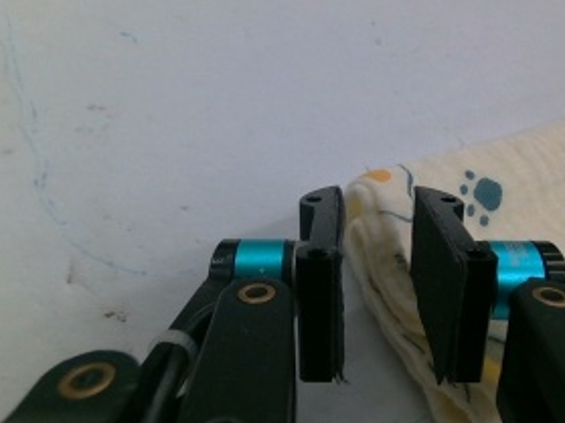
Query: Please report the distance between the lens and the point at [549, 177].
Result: Close to 131mm.
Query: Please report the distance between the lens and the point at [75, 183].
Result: Close to 125mm.
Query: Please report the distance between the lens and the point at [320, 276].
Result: Close to 73mm.
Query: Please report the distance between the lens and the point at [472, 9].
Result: Close to 219mm.
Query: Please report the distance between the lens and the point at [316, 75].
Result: Close to 165mm.
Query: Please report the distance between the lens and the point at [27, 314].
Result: Close to 105mm.
